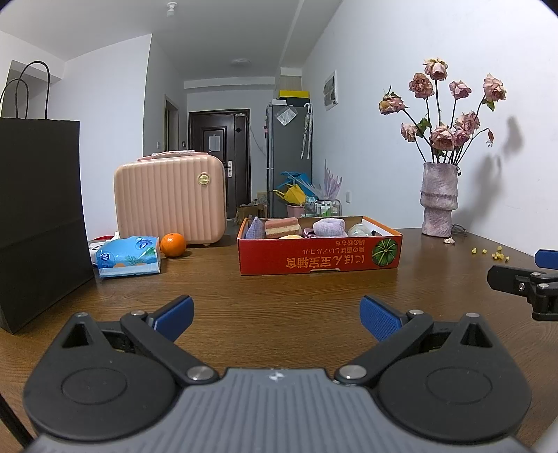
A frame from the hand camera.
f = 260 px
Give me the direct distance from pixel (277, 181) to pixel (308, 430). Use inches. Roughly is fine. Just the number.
126
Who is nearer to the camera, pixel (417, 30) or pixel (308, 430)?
pixel (308, 430)
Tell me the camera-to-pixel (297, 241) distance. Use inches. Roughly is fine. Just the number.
18
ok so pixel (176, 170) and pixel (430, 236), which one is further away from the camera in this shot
pixel (430, 236)
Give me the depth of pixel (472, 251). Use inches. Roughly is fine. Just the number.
22
